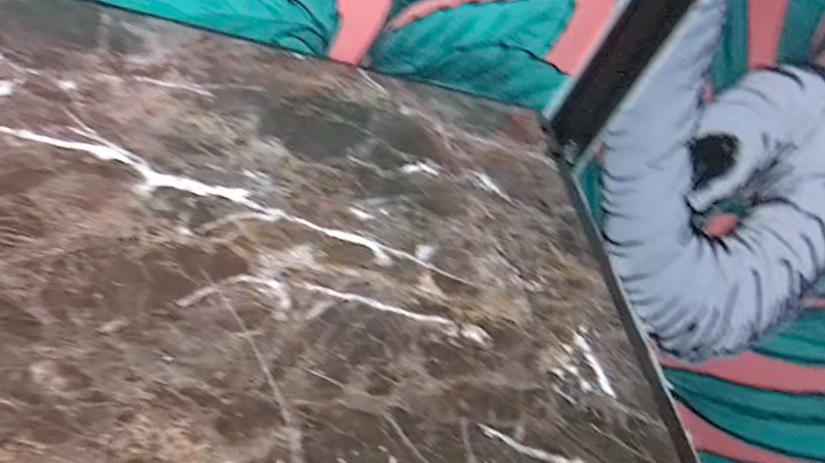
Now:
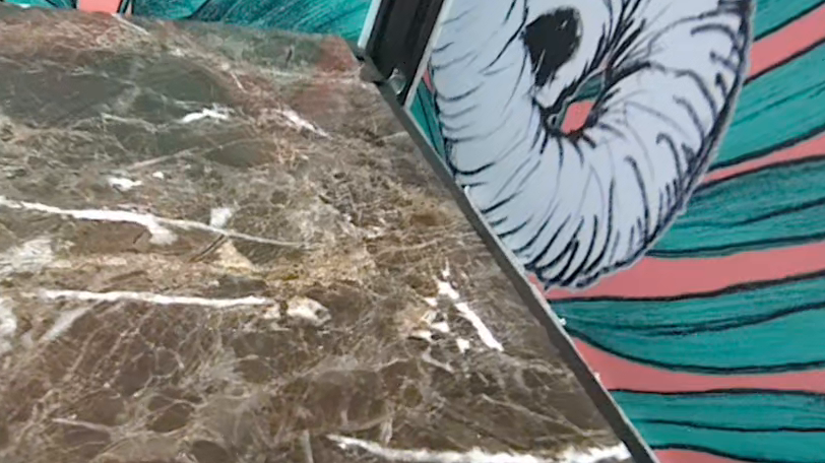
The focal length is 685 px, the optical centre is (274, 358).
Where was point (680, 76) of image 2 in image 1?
[809, 218]
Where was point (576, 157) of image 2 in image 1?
[711, 257]
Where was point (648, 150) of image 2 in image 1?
[771, 269]
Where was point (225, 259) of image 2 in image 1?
[423, 285]
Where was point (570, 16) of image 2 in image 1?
[732, 143]
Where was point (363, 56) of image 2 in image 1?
[547, 127]
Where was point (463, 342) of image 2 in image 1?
[586, 384]
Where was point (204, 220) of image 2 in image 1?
[412, 253]
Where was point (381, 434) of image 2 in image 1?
[515, 433]
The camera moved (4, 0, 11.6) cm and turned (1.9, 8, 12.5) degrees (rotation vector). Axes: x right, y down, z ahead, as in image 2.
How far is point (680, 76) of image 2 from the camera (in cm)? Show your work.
Same point in image 1: (809, 218)
Lens distortion: small, but non-square pixels can throw off triangulation
Depth by eye ~ 30.2 cm
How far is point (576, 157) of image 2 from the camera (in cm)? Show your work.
Same point in image 1: (711, 257)
Lens distortion: small, but non-square pixels can throw off triangulation
Depth by eye ~ 35.7 cm
